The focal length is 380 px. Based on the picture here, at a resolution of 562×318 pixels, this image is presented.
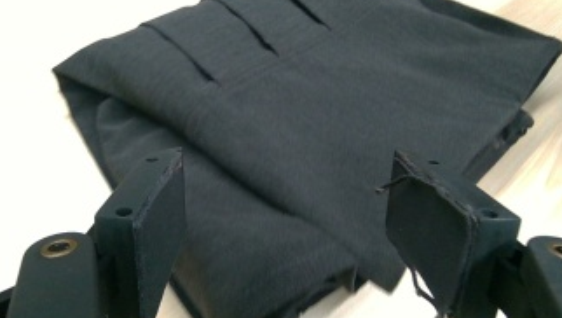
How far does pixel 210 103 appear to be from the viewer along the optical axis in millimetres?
198

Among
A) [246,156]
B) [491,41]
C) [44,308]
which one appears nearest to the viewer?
[44,308]

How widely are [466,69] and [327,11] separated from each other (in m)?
0.097

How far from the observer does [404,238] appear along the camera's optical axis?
0.098 meters

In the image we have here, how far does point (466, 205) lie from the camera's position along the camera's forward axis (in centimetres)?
7.7

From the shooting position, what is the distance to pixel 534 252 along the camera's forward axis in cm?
6.7

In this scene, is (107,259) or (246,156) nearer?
(107,259)

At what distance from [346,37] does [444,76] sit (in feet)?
0.217

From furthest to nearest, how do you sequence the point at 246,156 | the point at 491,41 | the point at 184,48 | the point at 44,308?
the point at 491,41, the point at 184,48, the point at 246,156, the point at 44,308

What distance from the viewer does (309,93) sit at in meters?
0.223

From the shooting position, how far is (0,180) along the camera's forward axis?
0.195 metres

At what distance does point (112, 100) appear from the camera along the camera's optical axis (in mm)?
219

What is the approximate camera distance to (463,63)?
24.7 cm

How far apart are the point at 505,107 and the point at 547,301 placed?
0.648ft

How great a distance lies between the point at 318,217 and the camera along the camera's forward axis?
0.561ft

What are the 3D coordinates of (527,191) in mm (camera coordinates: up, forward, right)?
(-21, 256, 161)

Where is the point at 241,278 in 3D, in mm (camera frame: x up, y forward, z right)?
(-46, 144, -15)

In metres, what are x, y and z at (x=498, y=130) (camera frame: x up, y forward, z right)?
(0.016, 0.217, 0.120)

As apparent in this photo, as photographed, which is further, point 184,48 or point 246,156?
point 184,48

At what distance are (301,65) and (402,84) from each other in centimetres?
6.3

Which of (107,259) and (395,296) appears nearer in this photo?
(107,259)

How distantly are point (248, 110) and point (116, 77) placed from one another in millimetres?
78

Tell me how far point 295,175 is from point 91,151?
0.399 feet
